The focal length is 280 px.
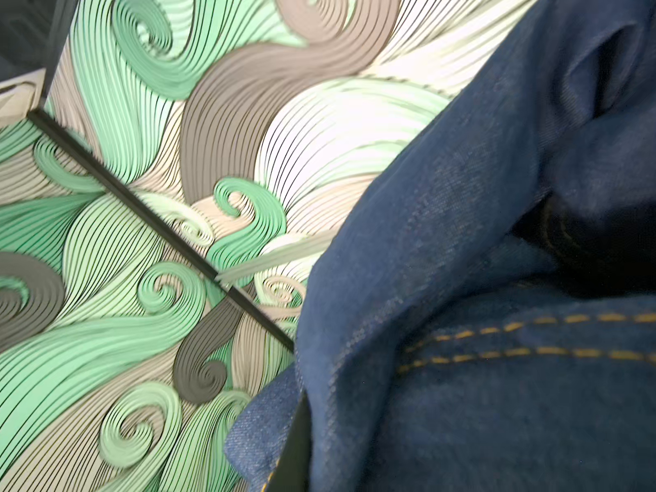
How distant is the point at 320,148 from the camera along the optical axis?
1.637ft

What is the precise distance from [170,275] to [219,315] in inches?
7.46

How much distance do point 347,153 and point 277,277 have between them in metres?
0.42

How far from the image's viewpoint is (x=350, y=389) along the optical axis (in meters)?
0.06

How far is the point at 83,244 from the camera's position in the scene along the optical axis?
648 mm

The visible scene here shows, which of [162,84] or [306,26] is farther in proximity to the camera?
[162,84]

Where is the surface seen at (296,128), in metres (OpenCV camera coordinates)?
(-0.055, -0.194, 0.489)

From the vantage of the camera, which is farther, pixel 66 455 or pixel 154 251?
pixel 154 251

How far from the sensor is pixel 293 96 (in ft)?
1.48

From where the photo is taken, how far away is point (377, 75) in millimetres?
396

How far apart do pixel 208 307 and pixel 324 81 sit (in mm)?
692

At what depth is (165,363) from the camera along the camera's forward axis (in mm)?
740

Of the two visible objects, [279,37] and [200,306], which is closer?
[279,37]

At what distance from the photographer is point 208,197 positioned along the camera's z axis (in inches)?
26.48

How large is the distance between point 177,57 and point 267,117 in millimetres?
174

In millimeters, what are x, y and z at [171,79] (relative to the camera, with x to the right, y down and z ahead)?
(-282, -281, 498)

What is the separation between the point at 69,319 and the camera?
61.1cm
